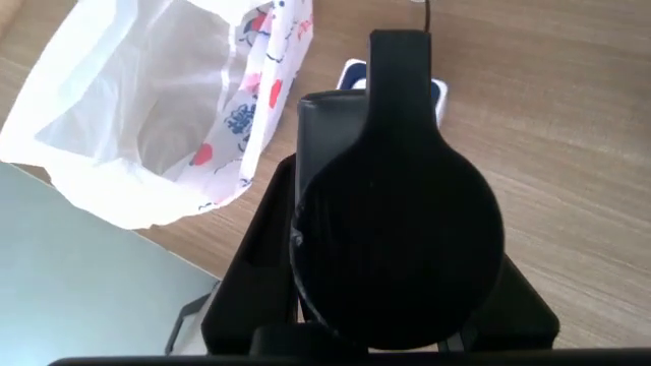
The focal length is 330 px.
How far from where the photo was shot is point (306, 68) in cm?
39.2

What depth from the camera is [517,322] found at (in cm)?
7.1

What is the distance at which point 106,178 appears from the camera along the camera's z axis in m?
0.323

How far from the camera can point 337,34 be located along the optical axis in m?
0.397

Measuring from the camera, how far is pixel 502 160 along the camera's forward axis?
0.320 meters

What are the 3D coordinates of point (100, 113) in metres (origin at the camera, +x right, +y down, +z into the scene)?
(-0.259, -0.078, 0.380)

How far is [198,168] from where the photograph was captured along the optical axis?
1.191 feet

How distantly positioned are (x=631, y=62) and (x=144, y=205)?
491 millimetres

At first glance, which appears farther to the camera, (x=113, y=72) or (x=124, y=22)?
(x=113, y=72)

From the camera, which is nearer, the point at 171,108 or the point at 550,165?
the point at 550,165

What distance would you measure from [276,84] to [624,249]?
335 mm

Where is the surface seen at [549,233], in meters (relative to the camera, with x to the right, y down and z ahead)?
(0.202, 0.047, 0.295)

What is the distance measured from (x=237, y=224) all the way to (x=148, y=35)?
261mm

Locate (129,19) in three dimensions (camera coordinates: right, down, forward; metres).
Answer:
(-0.175, -0.145, 0.296)

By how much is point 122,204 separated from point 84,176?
0.152 ft

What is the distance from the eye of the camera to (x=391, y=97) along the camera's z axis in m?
0.066

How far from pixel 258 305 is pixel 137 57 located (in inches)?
17.35

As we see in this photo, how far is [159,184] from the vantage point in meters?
0.315

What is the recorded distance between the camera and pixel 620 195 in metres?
0.290

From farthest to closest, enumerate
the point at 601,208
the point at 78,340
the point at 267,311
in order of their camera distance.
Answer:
the point at 78,340, the point at 601,208, the point at 267,311

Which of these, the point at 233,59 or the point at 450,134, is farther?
the point at 233,59

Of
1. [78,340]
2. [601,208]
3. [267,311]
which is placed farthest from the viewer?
[78,340]

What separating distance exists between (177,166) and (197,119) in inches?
2.44
